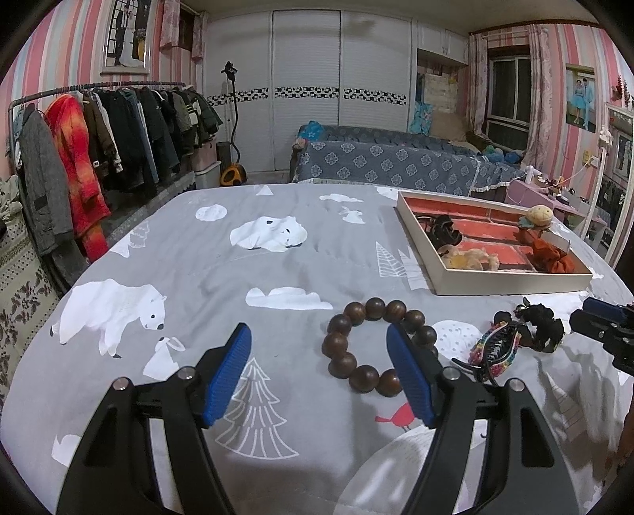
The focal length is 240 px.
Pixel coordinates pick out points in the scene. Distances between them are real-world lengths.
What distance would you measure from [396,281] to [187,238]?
0.954ft

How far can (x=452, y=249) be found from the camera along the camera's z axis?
26.7 cm

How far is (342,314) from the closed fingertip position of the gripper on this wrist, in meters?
0.075

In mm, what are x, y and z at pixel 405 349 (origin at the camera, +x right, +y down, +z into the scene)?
(36, 36, 90)

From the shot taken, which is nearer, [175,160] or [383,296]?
[383,296]

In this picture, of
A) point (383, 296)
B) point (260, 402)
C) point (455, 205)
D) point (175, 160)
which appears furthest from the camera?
point (175, 160)

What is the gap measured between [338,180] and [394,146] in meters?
0.431

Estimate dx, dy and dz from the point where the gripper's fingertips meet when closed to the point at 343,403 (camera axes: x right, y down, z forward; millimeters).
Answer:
(18, 63, 16)

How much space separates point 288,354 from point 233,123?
3465mm

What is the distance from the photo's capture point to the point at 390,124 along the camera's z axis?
299.5 cm

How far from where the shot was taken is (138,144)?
109.5 centimetres

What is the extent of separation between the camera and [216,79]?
2518 mm

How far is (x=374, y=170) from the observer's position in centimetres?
145.1

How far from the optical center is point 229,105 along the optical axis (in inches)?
109.05

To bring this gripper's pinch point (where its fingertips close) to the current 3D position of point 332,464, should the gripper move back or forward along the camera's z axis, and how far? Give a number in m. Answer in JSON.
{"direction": "back", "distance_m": 0.022}

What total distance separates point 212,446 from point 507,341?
240 millimetres

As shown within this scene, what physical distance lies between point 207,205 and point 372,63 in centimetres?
343.7

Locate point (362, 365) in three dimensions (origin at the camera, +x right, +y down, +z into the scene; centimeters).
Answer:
(3.4, 8.1, 17.2)

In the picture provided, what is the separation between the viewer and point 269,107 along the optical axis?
2.845m

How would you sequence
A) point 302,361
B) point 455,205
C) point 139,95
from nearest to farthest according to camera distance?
1. point 302,361
2. point 455,205
3. point 139,95

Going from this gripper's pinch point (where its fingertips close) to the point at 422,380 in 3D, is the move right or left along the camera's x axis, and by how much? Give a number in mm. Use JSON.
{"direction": "right", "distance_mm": 36}

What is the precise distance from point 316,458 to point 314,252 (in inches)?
8.91

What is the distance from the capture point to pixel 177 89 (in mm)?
1503

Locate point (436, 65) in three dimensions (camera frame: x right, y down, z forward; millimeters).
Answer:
(1836, -3002, 2521)

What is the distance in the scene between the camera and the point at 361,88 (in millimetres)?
2710

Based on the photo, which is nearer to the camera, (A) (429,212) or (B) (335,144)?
(A) (429,212)

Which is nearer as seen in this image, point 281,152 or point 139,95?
point 139,95
